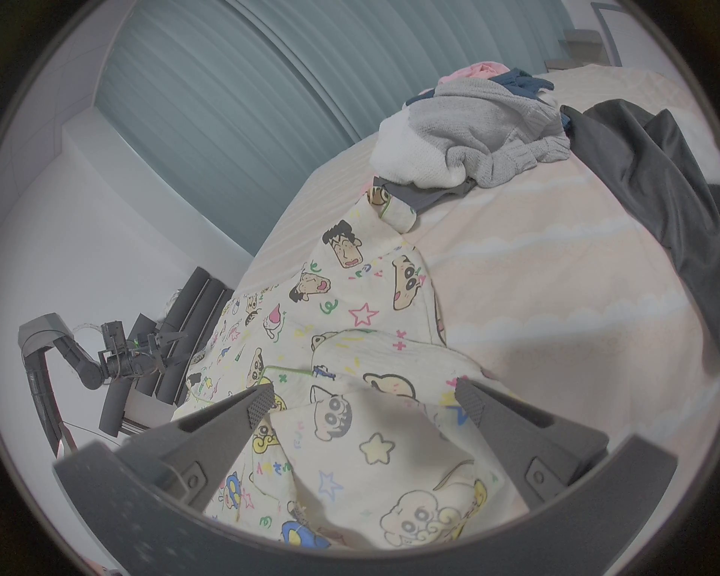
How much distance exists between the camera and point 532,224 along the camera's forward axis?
0.132m

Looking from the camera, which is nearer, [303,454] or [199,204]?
[303,454]

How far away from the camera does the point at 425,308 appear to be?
0.138m

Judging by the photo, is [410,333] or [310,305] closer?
[410,333]

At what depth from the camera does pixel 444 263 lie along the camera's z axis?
0.166 metres

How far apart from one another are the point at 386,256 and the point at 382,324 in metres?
0.071

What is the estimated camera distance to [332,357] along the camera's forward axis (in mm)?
158

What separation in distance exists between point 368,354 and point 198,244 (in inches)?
84.75

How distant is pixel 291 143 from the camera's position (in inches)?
44.16

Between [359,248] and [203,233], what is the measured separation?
213.7cm

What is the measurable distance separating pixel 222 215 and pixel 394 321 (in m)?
2.160

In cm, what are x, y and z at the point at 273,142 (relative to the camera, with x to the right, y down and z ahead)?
(-61.0, -103.8, 110.8)

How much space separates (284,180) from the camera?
53.85 inches

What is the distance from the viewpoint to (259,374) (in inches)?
8.38

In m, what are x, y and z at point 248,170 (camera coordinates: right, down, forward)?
(-0.894, -0.947, 1.285)

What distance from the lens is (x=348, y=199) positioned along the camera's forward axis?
1.304 ft

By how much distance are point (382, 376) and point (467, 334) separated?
0.216 feet

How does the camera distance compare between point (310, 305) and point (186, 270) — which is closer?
point (310, 305)

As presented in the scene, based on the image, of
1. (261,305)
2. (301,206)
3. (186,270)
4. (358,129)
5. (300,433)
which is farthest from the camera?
(186,270)

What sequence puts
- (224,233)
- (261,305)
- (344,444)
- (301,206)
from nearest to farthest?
1. (344,444)
2. (261,305)
3. (301,206)
4. (224,233)

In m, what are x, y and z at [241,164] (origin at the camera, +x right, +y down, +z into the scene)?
(-0.939, -0.985, 1.239)

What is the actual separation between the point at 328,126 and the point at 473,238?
4.422ft

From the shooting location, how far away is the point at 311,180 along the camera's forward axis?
2.824ft
